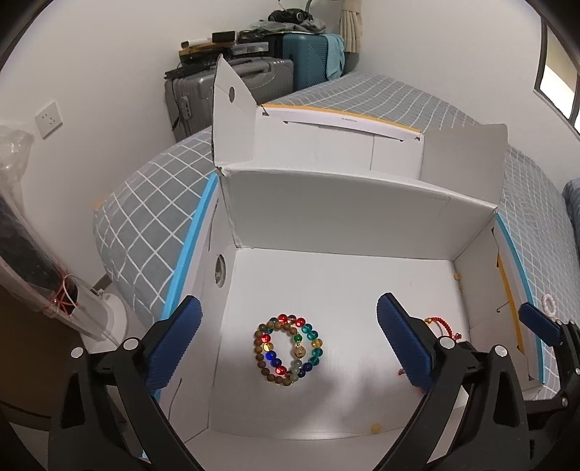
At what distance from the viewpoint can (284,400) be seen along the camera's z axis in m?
0.176

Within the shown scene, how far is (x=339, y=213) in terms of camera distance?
0.735 feet

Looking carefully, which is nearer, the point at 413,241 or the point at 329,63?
the point at 413,241

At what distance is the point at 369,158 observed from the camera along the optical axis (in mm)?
394

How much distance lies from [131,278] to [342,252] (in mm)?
297

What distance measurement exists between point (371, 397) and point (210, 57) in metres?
0.929

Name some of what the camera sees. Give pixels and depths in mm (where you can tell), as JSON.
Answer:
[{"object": "many-coloured bead bracelet", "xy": [314, 342]}, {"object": "open white cardboard box", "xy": [344, 214], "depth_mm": 225}, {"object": "red bracelet", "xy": [444, 324]}, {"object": "brown wooden bead bracelet", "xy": [260, 357]}, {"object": "pink bracelet", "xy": [549, 303]}, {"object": "plastic bag", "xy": [33, 275]}]

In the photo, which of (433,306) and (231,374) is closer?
(231,374)

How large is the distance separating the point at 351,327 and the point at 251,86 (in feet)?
2.449

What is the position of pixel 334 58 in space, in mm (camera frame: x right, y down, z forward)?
(222, -863, 793)

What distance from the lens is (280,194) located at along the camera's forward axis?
208 mm

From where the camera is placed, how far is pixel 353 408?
0.169 meters

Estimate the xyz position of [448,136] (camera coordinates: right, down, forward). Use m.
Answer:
(0.288, -0.182, 0.292)

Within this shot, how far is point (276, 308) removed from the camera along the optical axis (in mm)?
236

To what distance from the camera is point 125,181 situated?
37.6cm

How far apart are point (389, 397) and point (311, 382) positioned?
0.090 metres

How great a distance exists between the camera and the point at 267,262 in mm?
270

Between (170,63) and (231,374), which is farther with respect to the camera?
(170,63)
